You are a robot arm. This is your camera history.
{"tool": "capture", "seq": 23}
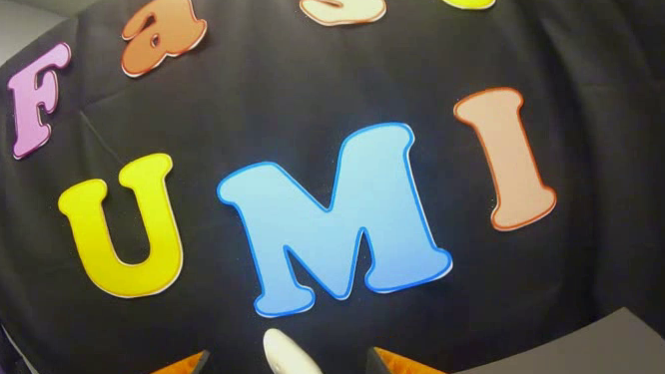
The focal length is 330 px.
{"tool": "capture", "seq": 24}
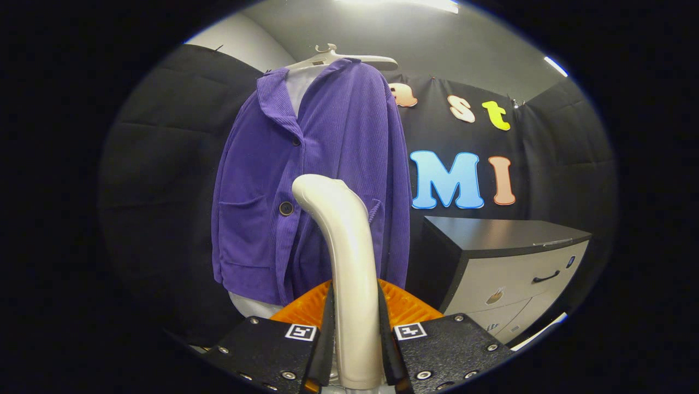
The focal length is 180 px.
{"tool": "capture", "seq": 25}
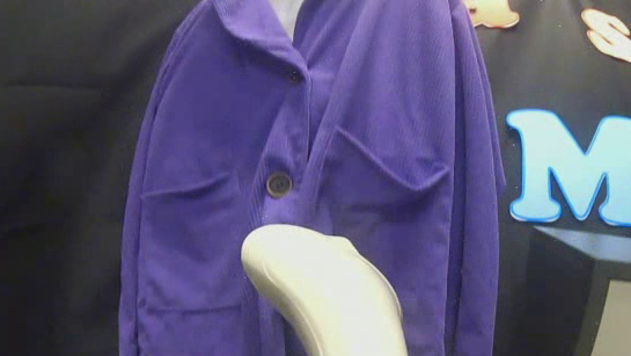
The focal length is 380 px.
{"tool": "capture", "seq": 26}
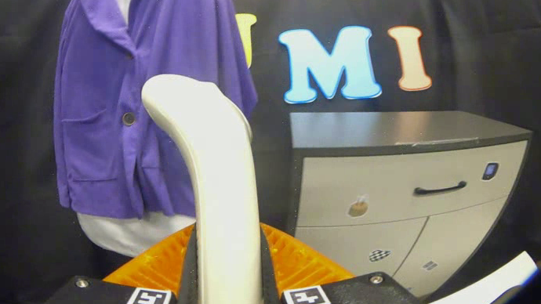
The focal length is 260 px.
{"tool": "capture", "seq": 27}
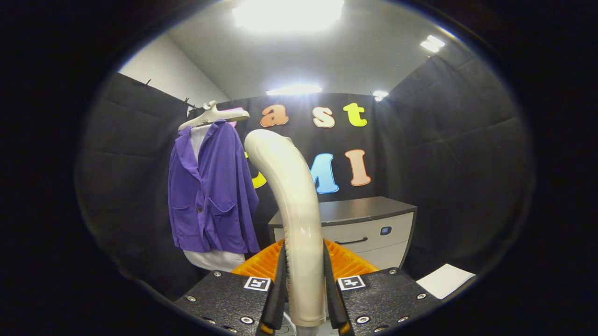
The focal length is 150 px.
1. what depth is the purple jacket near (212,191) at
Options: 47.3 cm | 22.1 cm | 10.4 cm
47.3 cm
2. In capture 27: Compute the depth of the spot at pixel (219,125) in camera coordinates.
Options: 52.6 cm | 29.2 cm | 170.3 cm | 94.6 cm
52.6 cm
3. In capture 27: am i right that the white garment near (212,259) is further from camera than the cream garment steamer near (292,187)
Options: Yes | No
Yes
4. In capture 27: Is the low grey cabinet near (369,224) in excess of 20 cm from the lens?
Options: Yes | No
Yes
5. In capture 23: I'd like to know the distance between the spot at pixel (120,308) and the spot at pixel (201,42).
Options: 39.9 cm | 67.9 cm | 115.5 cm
67.9 cm
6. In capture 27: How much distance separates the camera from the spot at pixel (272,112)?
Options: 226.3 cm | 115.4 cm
115.4 cm
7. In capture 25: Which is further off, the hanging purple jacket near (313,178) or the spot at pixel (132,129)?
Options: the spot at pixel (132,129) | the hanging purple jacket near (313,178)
the spot at pixel (132,129)
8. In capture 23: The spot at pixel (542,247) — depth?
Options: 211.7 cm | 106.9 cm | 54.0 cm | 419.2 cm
54.0 cm
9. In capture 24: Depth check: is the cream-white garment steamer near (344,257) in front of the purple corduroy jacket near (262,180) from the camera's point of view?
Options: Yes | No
Yes
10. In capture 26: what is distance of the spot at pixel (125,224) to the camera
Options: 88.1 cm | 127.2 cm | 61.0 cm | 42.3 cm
42.3 cm
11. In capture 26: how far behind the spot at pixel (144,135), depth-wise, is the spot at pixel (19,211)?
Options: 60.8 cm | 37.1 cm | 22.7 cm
22.7 cm
